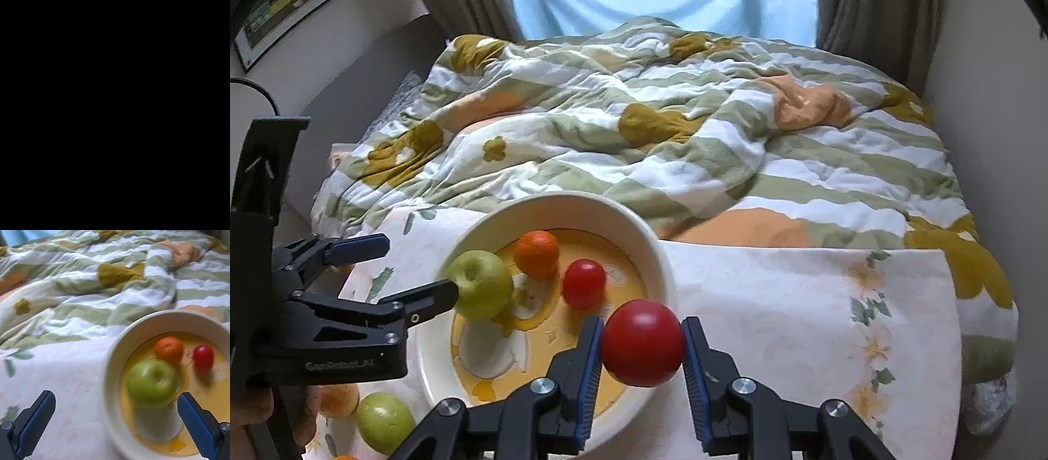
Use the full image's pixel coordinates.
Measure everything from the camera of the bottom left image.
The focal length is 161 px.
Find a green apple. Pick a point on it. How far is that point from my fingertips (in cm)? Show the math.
Where the fingertips would meet: at (117, 390), depth ≈ 13.1 cm
Green apple: at (151, 383), depth ≈ 13.9 cm
Ahead = object depth − fingertip depth = 13.9 − 13.1 = 0.8 cm
Right of the fingertips ≈ 3.1 cm
Down from the fingertips ≈ -0.3 cm
Total distance = √(ahead² + right² + down²) = √(0.8² + 3.1² + (-0.3)²) = 3.2 cm
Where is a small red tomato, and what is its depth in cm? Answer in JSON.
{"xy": [202, 358], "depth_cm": 17.1}
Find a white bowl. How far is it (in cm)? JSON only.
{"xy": [115, 397], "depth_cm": 17.3}
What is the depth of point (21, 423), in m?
0.069
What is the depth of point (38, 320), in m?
0.490
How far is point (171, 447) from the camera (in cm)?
14.7
